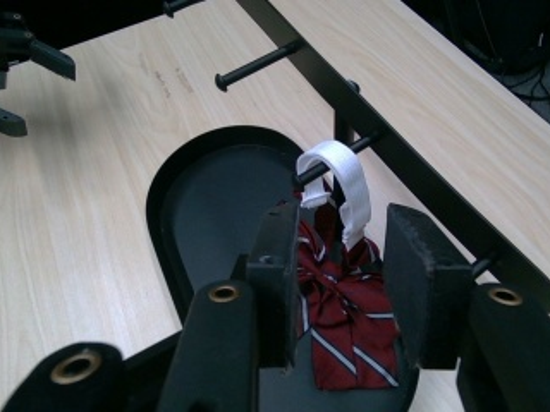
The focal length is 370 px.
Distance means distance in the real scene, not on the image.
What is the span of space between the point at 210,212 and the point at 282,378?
6.34 inches

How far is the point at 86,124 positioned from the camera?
1.435 feet

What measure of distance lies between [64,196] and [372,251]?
322mm

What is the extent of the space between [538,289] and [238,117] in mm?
351

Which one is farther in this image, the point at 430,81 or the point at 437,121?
the point at 430,81

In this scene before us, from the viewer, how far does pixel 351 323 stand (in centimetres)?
28.0

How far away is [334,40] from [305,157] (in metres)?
0.362

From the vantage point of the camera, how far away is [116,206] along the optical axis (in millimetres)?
376

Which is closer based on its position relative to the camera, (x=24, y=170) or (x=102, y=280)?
(x=102, y=280)

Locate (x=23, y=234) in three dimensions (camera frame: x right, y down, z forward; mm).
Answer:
(-236, 27, 371)

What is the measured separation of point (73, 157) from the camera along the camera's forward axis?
0.415 metres

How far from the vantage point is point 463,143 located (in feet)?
1.209

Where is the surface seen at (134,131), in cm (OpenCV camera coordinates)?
(-15.3, -8.2, 42.5)

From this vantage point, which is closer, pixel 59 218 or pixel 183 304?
pixel 183 304

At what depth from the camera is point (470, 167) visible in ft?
1.161

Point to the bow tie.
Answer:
(346, 330)

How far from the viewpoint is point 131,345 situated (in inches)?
12.05

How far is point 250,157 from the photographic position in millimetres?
384

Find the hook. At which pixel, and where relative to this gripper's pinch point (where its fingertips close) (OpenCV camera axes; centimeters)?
[317,172], offset (-0.1, -2.0, 3.9)
